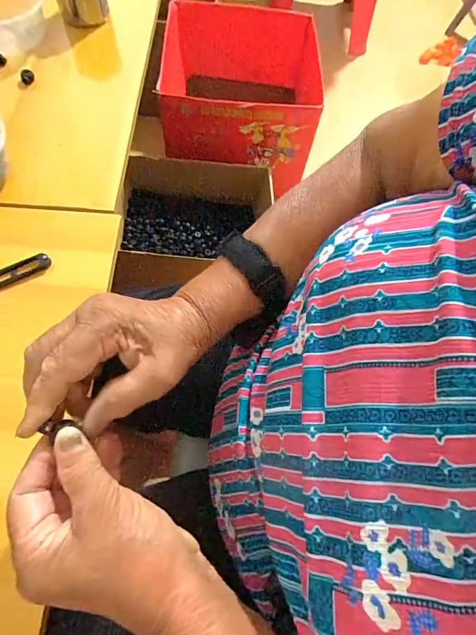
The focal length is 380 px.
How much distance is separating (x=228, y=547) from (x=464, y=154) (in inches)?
12.78

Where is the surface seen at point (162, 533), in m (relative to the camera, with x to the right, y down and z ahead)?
(-0.042, 0.120, 0.215)

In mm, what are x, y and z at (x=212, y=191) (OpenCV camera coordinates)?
(-60, -303, 900)

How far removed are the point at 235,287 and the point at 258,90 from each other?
1063mm

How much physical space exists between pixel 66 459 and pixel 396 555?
18.2 centimetres

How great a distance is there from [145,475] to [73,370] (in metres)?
0.246

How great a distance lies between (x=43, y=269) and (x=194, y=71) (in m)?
0.986

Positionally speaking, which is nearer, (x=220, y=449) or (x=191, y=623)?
(x=191, y=623)

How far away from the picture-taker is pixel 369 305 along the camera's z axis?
0.625 feet

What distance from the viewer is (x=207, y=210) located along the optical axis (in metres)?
0.920

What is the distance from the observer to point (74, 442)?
0.232m

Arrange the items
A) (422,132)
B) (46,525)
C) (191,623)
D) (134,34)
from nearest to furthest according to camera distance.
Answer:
(191,623) → (46,525) → (422,132) → (134,34)

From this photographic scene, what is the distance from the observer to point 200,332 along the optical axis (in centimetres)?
27.8

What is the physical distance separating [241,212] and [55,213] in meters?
0.563

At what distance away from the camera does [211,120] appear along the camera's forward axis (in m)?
0.822

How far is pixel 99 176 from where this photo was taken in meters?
1.058

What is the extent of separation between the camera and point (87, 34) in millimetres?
593

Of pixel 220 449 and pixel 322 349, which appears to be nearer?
pixel 322 349

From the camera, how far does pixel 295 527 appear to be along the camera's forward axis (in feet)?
0.714

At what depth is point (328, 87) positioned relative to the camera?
1.438 metres

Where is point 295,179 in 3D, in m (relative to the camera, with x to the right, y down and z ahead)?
(0.150, -0.360, 0.971)

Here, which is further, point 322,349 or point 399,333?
point 322,349

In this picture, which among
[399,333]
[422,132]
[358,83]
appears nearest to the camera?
[399,333]
